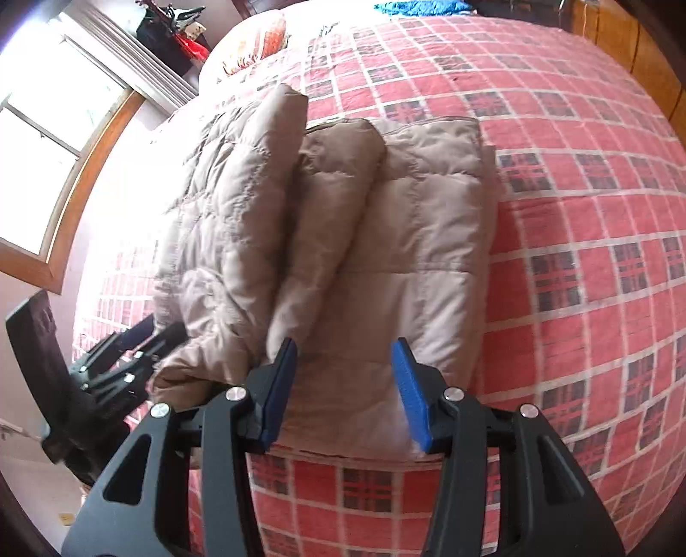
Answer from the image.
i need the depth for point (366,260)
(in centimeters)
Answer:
I'd estimate 17.6 cm.
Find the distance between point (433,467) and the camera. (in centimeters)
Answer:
The camera is 16.1 cm from point (433,467).
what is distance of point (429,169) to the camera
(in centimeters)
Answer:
Its depth is about 17.3 cm.
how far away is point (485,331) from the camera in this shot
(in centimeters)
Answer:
Around 17.6 cm.
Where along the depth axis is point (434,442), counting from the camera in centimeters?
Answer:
6.2 cm or so.
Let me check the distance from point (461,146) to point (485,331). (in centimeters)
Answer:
~13.9 cm
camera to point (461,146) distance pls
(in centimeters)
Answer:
16.3 cm or so.
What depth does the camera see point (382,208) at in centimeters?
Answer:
17.8 cm or so.
